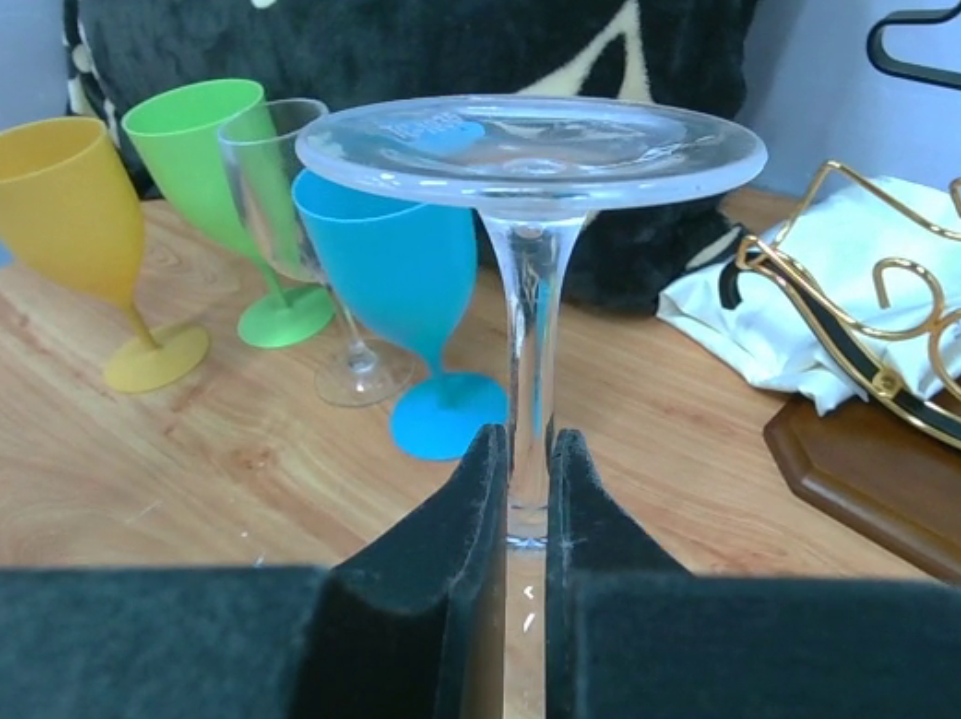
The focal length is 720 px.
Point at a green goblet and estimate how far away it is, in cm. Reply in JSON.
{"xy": [205, 205], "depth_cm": 43.9}
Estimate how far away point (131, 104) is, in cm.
61.4
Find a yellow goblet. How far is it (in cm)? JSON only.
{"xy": [61, 205], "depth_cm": 40.1}
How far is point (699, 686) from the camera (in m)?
0.031
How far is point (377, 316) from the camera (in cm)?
35.4
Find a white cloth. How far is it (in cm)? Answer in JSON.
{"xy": [849, 229], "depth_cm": 52.2}
